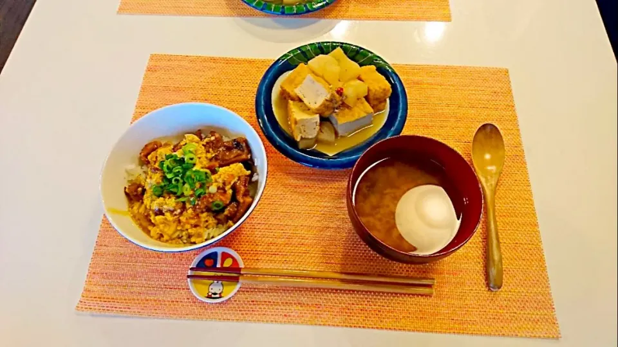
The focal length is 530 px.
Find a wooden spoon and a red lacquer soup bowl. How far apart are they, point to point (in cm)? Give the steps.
Wooden spoon: pixel (488, 182), depth ≈ 50.6 cm
Red lacquer soup bowl: pixel (453, 187), depth ≈ 47.4 cm
Offset across the image ≈ 4.3 cm
Depth offset = 50.6 - 47.4 = 3.2 cm
Straight-line distance = sqrt(offset across the image^2 + depth offset^2) = sqrt(4.3^2 + 3.2^2) = 5.4 cm
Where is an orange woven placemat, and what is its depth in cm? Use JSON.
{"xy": [325, 222], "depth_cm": 50.2}
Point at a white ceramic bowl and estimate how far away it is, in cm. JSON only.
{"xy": [168, 128], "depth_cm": 51.6}
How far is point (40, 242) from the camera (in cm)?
50.2
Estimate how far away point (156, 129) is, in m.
0.510
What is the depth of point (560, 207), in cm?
50.9
